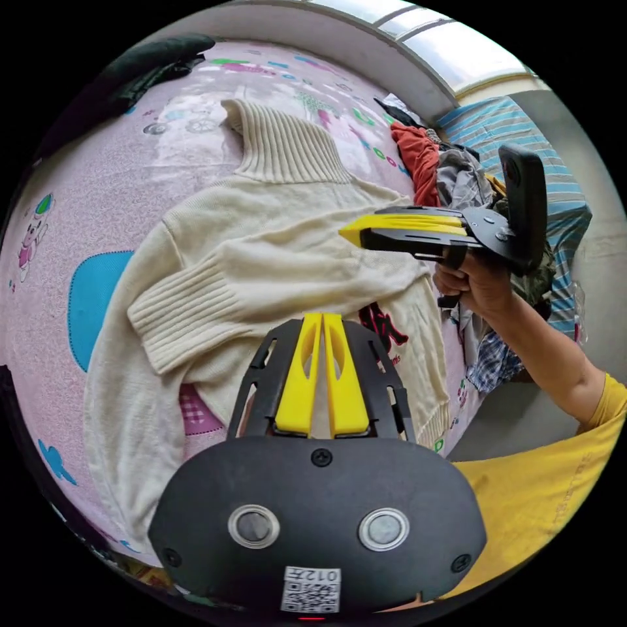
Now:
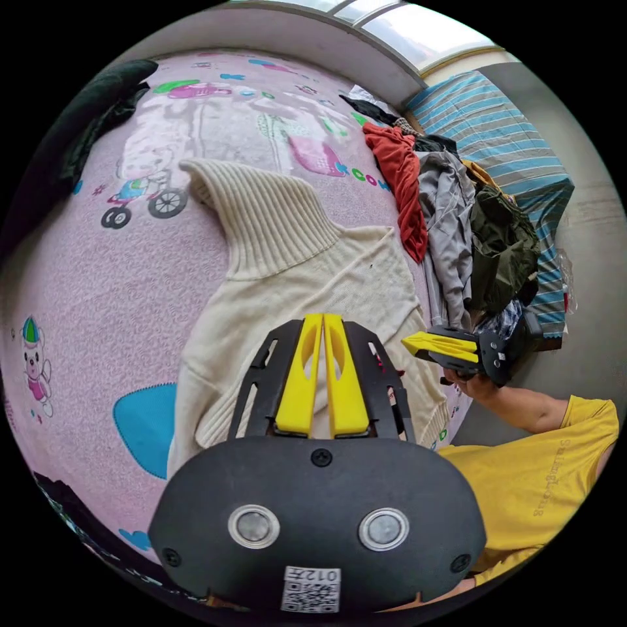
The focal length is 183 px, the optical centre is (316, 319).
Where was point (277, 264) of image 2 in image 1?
[284, 176]
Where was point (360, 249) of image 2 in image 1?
[371, 200]
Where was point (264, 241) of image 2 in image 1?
[277, 157]
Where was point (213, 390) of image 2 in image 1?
[176, 258]
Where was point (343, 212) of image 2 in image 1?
[359, 171]
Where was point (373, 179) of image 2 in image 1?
[393, 162]
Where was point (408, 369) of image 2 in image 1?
[412, 339]
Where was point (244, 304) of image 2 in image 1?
[241, 194]
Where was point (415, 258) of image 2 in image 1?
hidden
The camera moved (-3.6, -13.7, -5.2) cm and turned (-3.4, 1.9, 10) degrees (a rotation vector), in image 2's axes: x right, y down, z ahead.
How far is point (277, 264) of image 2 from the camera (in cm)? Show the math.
Same point in image 1: (284, 176)
Lens distortion: too large to triangulate
Estimated depth ≈ 26.7 cm
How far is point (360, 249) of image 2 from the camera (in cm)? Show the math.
Same point in image 1: (371, 200)
Lens distortion: too large to triangulate
Estimated depth ≈ 37.4 cm
